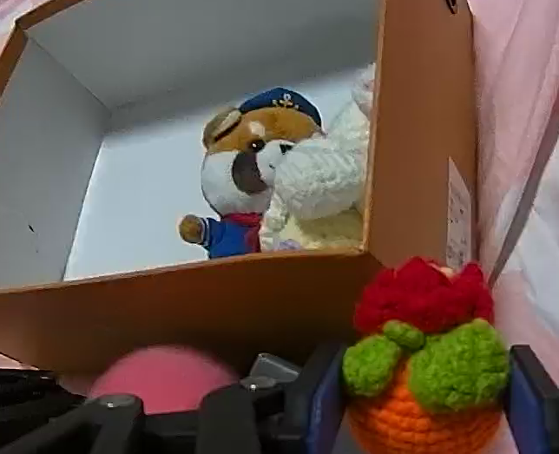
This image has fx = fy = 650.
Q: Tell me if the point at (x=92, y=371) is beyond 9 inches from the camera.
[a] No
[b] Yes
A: b
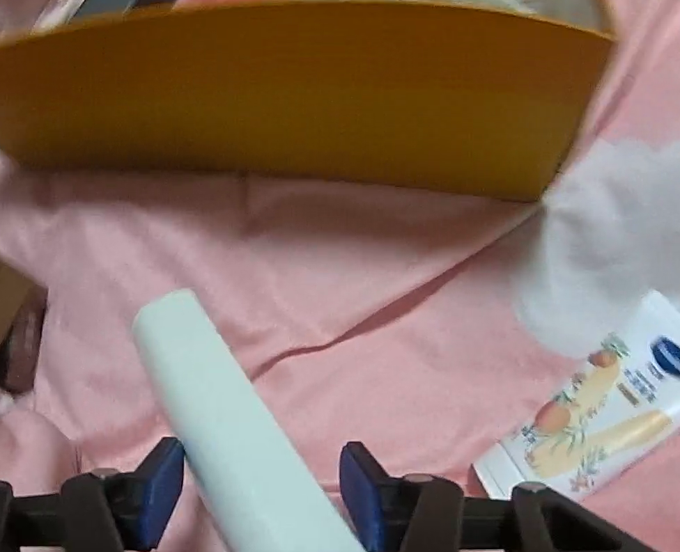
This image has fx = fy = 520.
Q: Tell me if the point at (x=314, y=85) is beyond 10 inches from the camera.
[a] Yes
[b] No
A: b
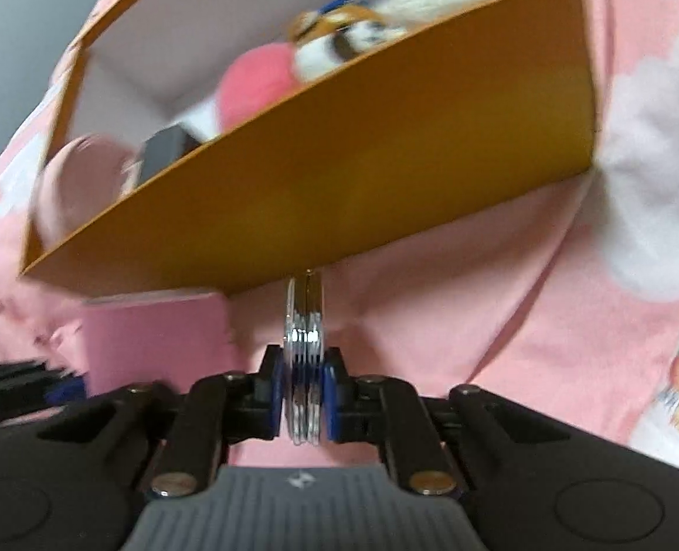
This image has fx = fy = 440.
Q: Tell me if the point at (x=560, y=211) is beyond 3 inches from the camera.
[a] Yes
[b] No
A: a
